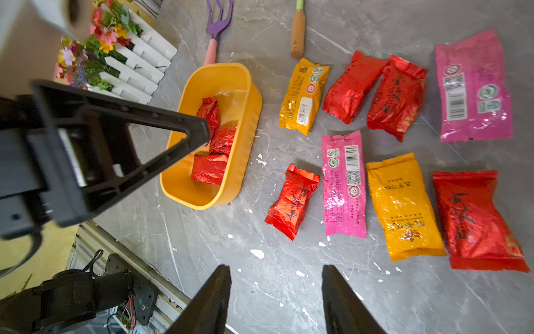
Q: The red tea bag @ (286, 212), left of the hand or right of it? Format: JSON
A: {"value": "right"}
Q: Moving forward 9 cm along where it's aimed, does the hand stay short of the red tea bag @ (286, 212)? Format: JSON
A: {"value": true}
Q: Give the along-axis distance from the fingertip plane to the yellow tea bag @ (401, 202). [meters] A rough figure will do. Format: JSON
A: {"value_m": 0.12}
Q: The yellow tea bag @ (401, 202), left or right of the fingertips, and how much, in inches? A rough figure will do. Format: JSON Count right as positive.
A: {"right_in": 6}
